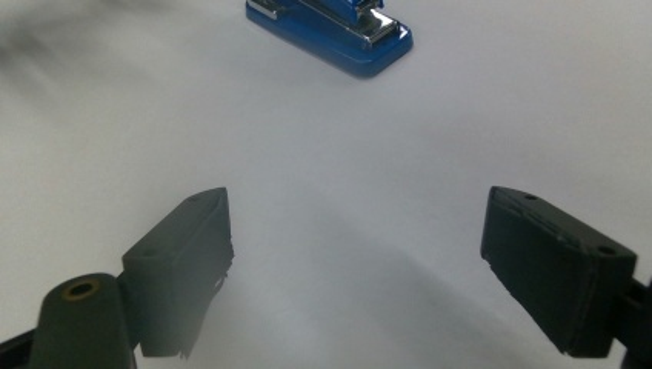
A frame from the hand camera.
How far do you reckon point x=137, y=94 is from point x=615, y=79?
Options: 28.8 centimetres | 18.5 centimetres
28.8 centimetres
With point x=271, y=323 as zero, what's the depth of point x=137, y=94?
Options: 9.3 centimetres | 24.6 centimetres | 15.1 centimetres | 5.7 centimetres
9.3 centimetres
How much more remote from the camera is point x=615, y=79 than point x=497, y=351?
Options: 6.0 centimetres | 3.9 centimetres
6.0 centimetres
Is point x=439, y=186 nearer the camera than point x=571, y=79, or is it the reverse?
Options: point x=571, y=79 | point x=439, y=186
point x=439, y=186
